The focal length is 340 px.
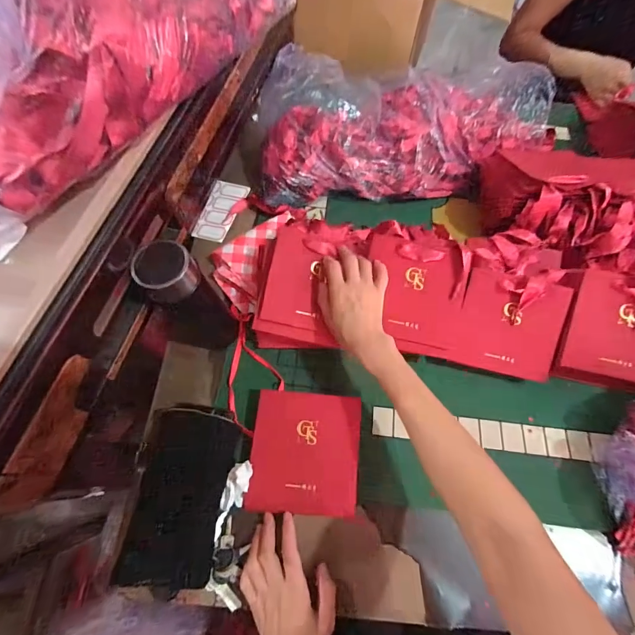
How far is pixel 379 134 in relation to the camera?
0.635 m

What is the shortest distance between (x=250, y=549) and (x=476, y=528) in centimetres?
26.3

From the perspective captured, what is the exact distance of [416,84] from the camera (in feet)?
2.086

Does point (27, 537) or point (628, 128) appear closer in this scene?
point (628, 128)

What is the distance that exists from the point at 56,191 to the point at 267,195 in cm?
40.8

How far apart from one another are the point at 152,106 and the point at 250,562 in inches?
19.56

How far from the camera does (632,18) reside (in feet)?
2.651

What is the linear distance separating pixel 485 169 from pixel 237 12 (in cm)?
48.5

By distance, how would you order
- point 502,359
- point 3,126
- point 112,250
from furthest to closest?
point 502,359 > point 112,250 > point 3,126

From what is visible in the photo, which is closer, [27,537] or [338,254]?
[338,254]

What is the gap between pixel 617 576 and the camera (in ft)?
1.340

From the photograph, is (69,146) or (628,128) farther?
(628,128)

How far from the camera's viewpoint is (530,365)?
1.571 feet

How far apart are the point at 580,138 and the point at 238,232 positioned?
0.778 meters

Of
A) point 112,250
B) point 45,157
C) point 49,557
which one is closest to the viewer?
point 45,157

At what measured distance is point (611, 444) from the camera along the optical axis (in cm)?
44.8

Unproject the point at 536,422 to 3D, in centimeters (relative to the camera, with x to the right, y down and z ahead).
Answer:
(31.6, 15.2, 48.4)

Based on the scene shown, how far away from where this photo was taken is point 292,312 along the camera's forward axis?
1.589ft

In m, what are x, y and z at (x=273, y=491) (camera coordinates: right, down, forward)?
(-0.056, 0.226, 0.441)

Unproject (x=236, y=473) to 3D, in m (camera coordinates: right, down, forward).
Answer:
(-0.099, 0.192, 0.420)

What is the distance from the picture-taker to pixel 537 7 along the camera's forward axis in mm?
796

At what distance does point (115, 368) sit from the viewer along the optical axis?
14.73 inches

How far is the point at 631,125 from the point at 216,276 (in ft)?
2.759
